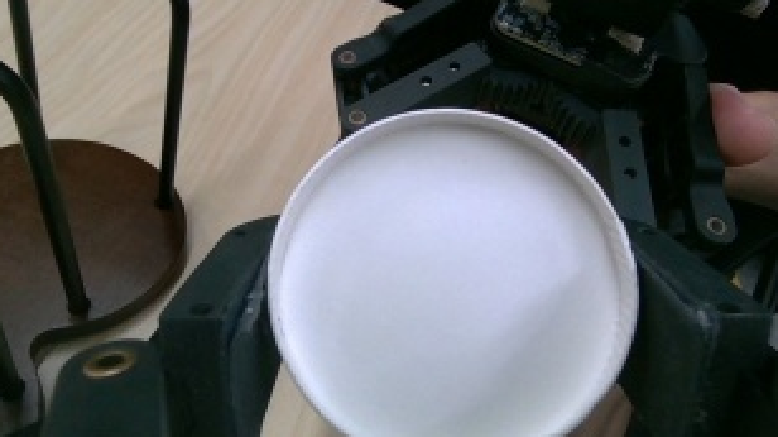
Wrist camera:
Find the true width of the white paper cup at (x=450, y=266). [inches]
roughly 2.1 in
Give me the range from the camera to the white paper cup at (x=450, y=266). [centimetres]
Its depth is about 8.3 cm.
